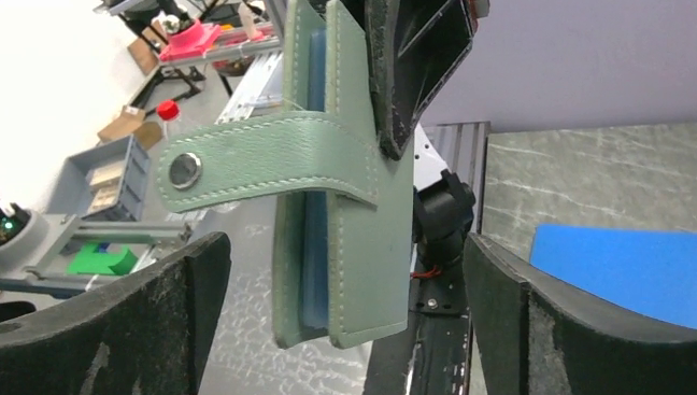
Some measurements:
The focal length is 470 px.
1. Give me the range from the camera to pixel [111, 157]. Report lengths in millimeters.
Its depth is about 2698 mm.
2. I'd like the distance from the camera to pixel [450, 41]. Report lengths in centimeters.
19.8 cm or so.
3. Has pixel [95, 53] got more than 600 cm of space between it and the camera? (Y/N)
N
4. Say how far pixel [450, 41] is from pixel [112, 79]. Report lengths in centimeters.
About 332.6 cm.
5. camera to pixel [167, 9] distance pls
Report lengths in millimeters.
1349 mm from the camera.
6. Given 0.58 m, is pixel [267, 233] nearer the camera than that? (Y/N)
N
